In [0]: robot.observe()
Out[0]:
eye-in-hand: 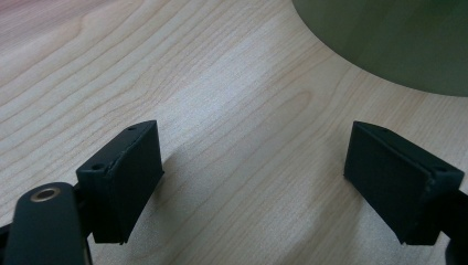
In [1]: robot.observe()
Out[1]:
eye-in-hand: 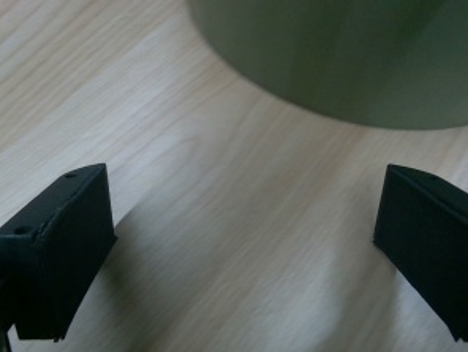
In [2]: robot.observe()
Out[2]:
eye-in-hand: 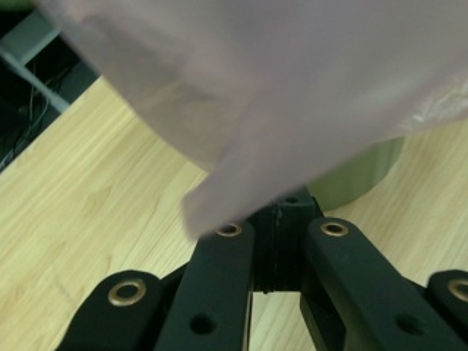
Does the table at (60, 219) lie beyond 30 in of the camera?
nope
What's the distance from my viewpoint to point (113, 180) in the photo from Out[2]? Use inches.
roughly 12.8 in
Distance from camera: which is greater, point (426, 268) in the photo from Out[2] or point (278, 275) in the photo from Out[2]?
point (426, 268) in the photo from Out[2]
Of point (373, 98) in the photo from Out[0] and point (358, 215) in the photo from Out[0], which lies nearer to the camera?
point (358, 215) in the photo from Out[0]
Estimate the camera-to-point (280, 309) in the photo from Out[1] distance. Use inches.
roughly 3.6 in
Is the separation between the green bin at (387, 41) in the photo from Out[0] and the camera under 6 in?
yep
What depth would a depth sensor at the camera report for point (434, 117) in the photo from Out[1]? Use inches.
roughly 4.6 in
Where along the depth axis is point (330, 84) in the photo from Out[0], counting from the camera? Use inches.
roughly 4.7 in
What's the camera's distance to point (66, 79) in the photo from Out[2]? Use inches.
roughly 73.5 in
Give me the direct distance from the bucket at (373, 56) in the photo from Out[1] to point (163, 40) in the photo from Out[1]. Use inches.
roughly 3.1 in
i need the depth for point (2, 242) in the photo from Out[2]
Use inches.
roughly 13.2 in
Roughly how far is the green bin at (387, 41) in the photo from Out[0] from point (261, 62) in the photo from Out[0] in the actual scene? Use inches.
roughly 2.3 in
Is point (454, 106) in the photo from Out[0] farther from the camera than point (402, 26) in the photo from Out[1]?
yep
